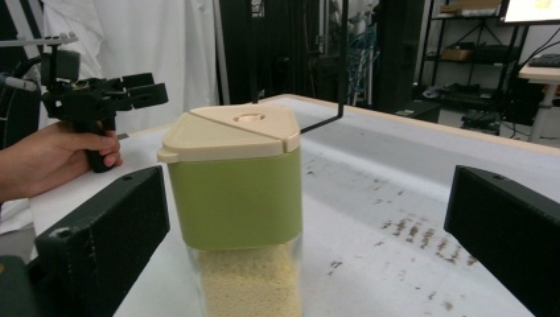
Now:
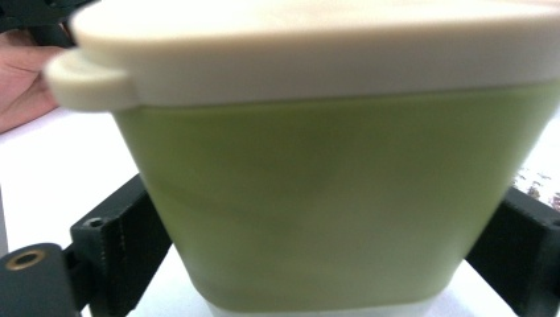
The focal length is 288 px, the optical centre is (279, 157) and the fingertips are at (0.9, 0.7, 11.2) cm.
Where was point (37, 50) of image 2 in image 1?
[78, 136]
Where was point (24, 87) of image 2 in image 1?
[62, 162]
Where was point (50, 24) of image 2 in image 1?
[92, 121]
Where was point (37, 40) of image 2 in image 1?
[78, 128]
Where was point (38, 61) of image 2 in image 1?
[78, 143]
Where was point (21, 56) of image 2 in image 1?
[67, 140]
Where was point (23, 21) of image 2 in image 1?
[75, 118]
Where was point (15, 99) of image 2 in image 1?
[53, 170]
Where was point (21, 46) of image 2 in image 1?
[67, 133]
